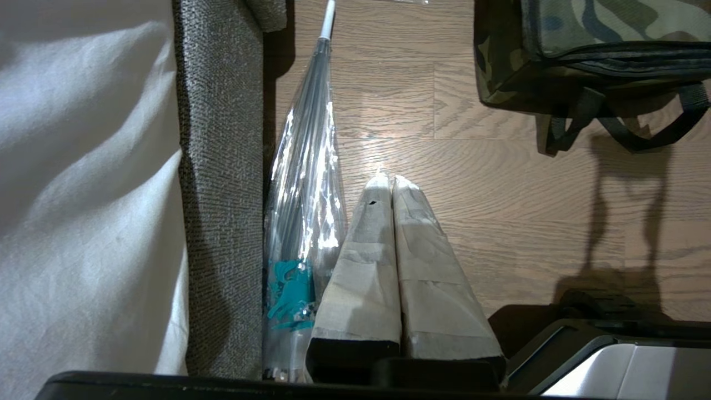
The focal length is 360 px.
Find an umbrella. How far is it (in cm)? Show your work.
Pixel: (304, 220)
Edges: (270, 190), (341, 191)
Apparent size = sqrt((341 - 270)^2 + (191 - 190)^2) = 71 px
Real size ≈ 10.8 cm
Distance = focal length * real size / apparent size = 360 * 10.8 / 71 = 54.8 cm
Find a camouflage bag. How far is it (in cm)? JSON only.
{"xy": [574, 54], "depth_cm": 42.4}
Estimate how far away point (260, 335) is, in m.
0.469
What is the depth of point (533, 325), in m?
0.584
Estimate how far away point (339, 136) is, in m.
0.596
